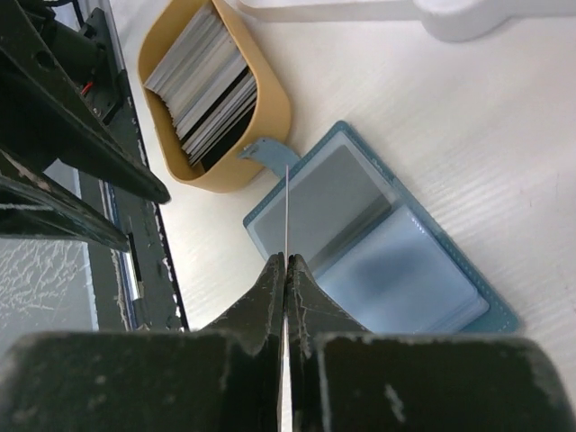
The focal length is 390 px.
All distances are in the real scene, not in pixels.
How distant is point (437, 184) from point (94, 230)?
0.18 metres

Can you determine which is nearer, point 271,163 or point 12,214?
point 12,214

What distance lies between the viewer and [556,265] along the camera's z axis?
176 mm

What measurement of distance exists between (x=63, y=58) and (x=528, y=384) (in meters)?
0.55

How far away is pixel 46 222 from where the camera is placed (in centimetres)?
18.8

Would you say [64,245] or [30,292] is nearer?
[64,245]

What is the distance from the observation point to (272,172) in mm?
292

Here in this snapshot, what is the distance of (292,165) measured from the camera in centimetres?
27.7

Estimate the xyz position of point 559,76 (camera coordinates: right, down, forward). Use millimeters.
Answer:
(135, -69, 190)

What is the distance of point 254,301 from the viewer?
9.5 centimetres

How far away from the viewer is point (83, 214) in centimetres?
17.0

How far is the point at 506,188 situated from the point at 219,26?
24.4 centimetres

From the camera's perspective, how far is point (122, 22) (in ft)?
1.64

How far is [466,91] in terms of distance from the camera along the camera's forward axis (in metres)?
0.22

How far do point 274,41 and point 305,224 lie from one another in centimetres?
16.6

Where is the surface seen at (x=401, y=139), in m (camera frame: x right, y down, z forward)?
(0.069, -0.046, 0.234)

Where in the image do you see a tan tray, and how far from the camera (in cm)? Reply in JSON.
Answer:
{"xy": [271, 118], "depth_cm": 26.3}
